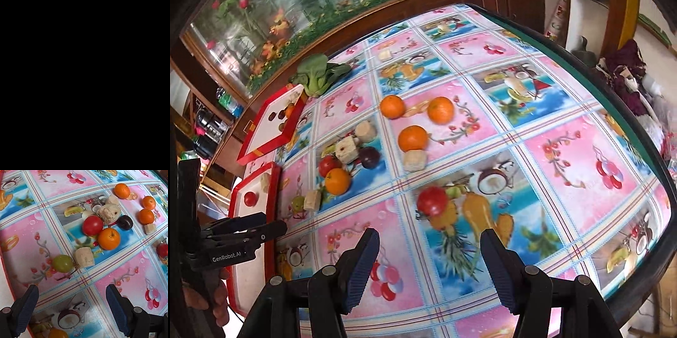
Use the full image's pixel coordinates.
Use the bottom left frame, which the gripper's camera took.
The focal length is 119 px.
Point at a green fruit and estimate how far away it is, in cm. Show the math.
Pixel: (62, 263)
Edge pixels: (52, 262), (73, 265)
Apparent size = √((73 − 52)² + (265 − 262)²) = 21 px
Physical size ≈ 2.8 cm
Depth = focal length × physical size ÷ apparent size = 119 × 2.8 ÷ 21 = 15.9 cm
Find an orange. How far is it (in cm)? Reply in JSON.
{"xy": [109, 238], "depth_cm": 16.8}
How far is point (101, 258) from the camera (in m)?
0.187
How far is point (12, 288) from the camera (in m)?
0.159
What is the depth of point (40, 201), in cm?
20.5
